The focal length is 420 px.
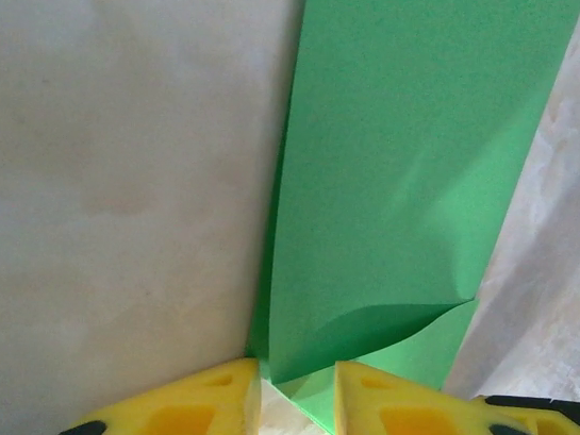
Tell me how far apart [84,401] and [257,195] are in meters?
0.046

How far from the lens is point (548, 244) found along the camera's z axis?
0.602ft

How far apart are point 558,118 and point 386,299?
3.74 inches

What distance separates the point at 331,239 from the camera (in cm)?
9.2

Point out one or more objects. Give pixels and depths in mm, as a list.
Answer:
- paper (408, 161): 100 mm

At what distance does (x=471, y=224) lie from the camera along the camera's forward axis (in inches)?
5.03

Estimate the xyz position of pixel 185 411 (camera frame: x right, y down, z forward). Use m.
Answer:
(-0.018, 0.033, 0.070)

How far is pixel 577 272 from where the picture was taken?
9.05 inches

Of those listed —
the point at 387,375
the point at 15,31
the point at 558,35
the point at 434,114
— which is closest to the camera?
the point at 15,31

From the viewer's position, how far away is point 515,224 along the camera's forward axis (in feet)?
0.506

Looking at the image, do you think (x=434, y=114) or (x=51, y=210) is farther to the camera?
(x=434, y=114)

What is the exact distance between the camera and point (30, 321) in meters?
0.061

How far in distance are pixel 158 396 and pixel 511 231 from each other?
0.136m

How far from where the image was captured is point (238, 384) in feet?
0.249

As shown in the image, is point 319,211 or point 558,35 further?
point 558,35

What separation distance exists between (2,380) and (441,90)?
0.103 m

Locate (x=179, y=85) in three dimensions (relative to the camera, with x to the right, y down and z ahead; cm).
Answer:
(-1.6, -2.0, 6.3)

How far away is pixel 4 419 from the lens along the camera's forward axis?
0.207 ft
